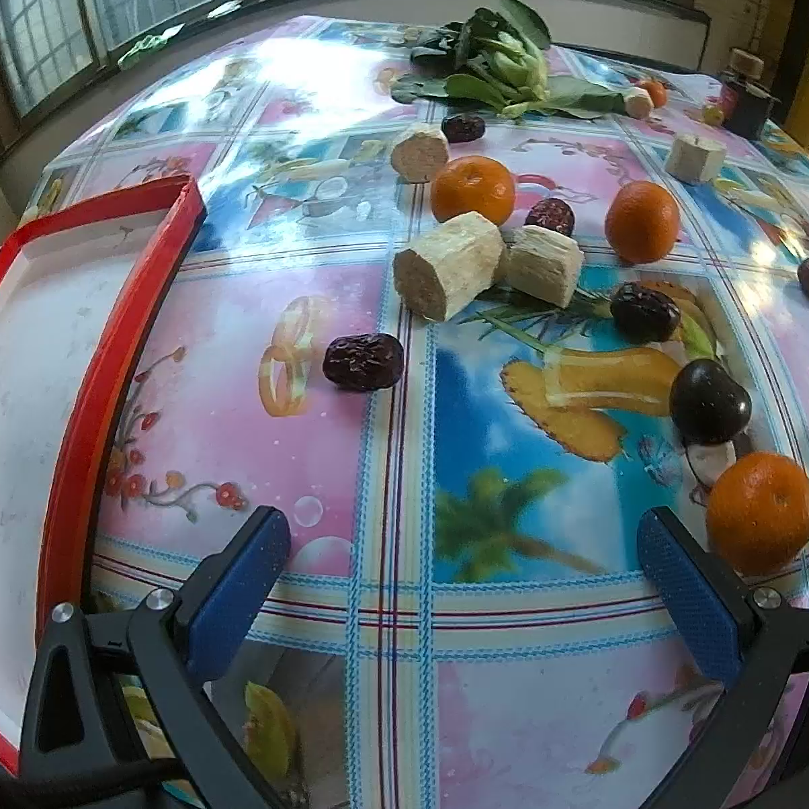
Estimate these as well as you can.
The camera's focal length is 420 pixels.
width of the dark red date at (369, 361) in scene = 1.7 cm
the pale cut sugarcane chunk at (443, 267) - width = 2.6 cm
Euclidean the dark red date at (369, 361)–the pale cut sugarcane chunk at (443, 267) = 3.7 cm
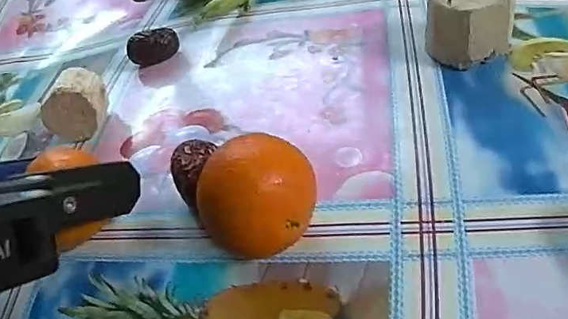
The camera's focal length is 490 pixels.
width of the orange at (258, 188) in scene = 3.2 cm
